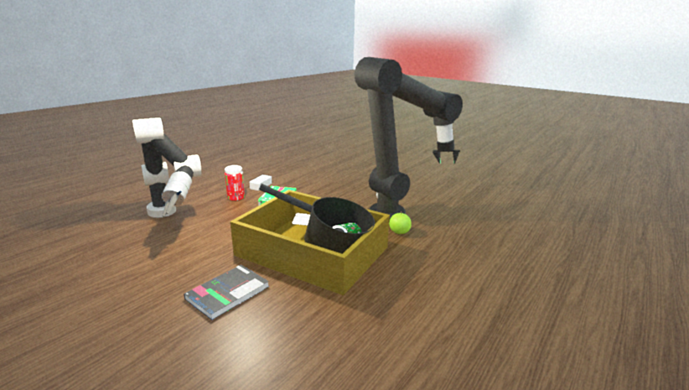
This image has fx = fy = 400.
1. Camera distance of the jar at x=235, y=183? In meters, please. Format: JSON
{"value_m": 1.63}
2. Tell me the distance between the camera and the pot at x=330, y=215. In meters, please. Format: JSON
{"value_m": 1.34}
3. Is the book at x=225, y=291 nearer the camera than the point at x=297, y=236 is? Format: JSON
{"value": true}
